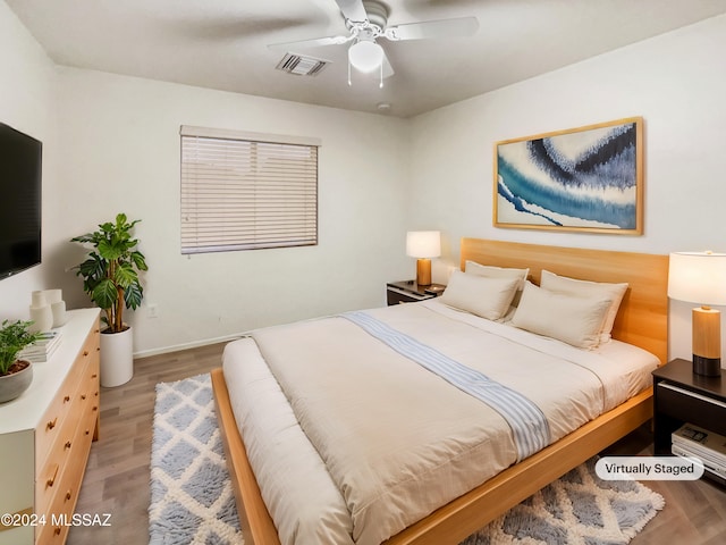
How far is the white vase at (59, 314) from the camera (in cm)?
221.7
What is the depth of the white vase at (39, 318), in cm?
199.1
